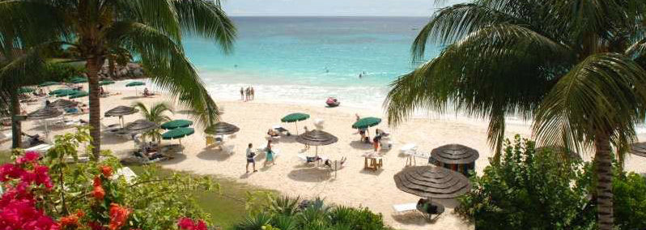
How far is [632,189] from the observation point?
311 inches

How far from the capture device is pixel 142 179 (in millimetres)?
4344

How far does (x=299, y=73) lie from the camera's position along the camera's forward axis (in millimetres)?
47000

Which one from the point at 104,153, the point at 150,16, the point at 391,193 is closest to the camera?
the point at 104,153

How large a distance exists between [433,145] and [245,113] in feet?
34.5

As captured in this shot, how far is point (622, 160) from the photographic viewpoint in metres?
8.34

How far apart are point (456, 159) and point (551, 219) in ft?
15.2

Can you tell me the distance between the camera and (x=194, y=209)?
5.28m

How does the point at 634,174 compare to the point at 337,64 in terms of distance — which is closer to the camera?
the point at 634,174

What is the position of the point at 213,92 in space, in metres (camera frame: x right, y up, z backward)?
(-8.31, 1.69, -35.00)

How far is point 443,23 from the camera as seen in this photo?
6578 millimetres

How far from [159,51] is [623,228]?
8.53 meters

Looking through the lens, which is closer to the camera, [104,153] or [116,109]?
[104,153]

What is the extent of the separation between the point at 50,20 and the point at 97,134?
211 centimetres

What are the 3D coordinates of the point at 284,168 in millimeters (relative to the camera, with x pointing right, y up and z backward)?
(-1210, -1693, -14531)

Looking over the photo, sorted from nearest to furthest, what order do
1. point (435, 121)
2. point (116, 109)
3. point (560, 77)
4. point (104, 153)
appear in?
point (104, 153)
point (560, 77)
point (116, 109)
point (435, 121)

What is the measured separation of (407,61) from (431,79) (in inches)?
2058

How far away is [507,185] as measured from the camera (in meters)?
8.08

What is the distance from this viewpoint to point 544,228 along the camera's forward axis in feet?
25.7

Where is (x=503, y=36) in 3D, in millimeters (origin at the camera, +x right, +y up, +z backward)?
(2231, 968, -5723)

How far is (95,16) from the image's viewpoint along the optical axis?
7824 millimetres

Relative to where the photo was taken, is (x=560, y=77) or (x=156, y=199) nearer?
(x=156, y=199)

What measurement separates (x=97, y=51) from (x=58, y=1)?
100 cm
